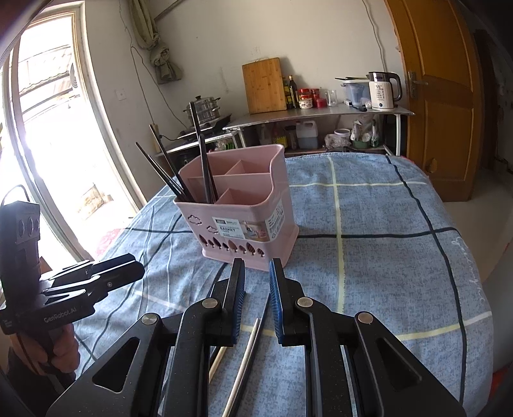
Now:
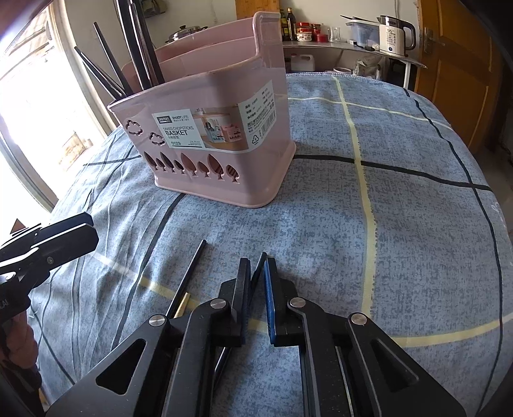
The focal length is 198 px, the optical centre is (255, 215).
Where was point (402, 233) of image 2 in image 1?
[362, 278]
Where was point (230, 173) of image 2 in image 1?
[259, 252]
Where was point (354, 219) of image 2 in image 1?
[331, 274]
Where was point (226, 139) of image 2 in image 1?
[258, 236]
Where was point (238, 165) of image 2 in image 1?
[264, 248]
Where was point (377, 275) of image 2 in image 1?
[345, 303]
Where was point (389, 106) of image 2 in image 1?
[371, 178]
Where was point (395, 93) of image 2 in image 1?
[378, 163]
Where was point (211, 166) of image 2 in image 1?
[247, 248]
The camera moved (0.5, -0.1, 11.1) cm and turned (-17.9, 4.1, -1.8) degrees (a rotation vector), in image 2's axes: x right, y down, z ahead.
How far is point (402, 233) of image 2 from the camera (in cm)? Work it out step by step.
Same point in image 1: (362, 278)
Lens distortion: too large to triangulate
Estimated depth ≈ 11.7 cm
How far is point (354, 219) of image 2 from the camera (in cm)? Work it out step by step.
Same point in image 1: (331, 274)
Lens distortion: too large to triangulate
Estimated depth ≈ 13.3 cm
